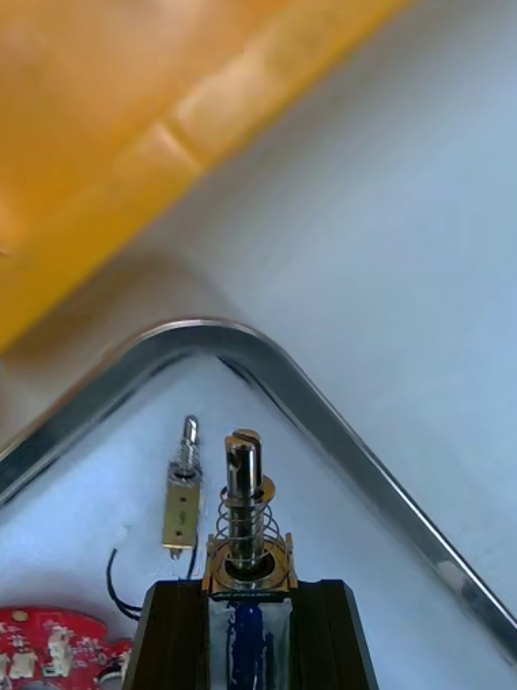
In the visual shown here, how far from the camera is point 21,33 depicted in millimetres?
169

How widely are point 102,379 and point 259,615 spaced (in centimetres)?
10.3

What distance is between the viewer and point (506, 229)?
20.6 centimetres

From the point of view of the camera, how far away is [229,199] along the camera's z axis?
192mm

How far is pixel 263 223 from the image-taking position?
0.20 metres

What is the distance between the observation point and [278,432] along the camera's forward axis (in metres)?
0.22

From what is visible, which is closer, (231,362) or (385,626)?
(231,362)

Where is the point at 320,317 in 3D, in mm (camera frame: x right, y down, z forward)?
(24, -11, 208)

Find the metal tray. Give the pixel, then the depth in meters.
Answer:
(347,447), 0.191 meters

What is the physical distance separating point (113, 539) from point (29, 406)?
0.07m

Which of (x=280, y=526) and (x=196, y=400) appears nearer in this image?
(x=196, y=400)

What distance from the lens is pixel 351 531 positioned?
0.23 metres

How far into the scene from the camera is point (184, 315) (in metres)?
0.20

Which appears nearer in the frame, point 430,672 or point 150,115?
point 150,115

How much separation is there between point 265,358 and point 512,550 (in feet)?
0.54

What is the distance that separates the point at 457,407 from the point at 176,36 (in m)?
0.18

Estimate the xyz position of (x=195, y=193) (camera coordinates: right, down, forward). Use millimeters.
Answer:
(-23, -54, 191)

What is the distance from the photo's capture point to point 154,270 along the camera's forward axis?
0.645 ft
